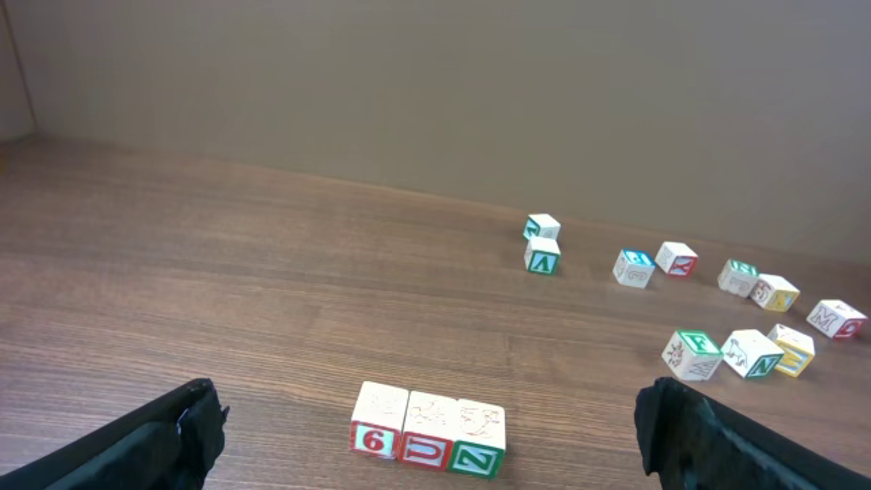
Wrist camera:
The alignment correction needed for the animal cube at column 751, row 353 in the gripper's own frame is 272 mm to the right and 177 mm down.
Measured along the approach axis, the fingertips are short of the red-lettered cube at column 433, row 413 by 123 mm.
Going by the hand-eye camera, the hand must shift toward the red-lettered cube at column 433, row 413 down.
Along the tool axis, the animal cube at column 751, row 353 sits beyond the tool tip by 228 mm.
